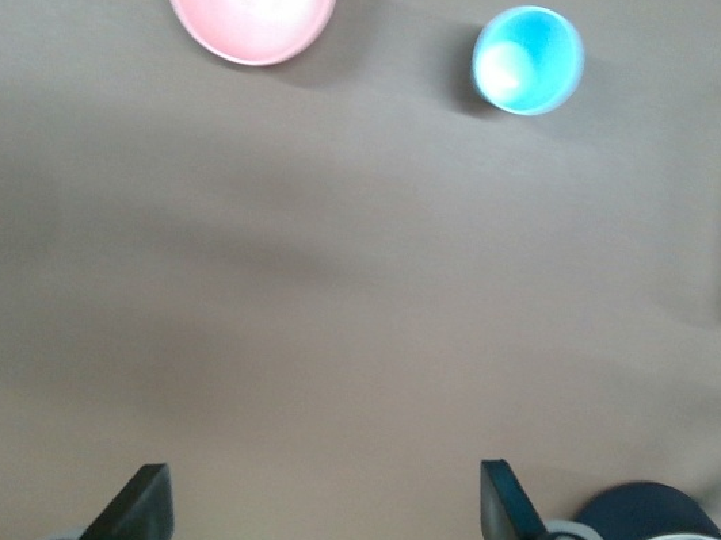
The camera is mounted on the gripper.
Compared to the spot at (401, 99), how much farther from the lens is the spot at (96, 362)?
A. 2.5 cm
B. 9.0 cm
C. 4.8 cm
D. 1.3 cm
B
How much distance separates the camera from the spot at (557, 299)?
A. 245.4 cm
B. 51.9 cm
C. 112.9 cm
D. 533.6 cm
B
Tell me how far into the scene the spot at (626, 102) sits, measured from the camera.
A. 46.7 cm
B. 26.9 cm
A
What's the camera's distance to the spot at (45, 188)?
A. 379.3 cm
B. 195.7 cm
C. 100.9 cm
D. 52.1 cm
D
